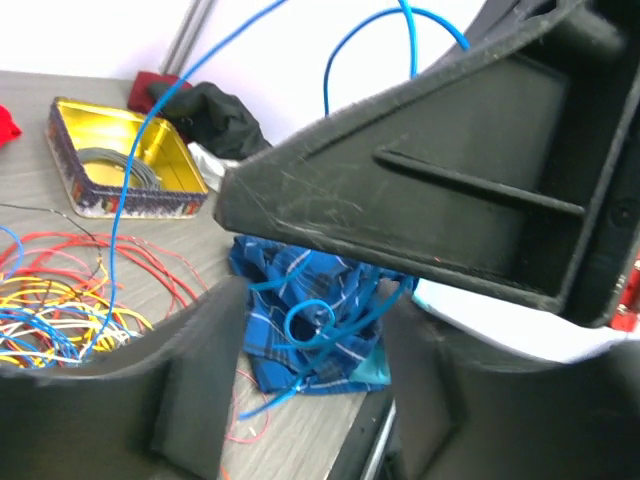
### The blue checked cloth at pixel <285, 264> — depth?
516 mm

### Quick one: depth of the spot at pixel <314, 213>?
86 mm

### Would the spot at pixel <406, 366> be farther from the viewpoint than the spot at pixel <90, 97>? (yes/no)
No

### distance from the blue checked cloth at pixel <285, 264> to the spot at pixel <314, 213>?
434 mm

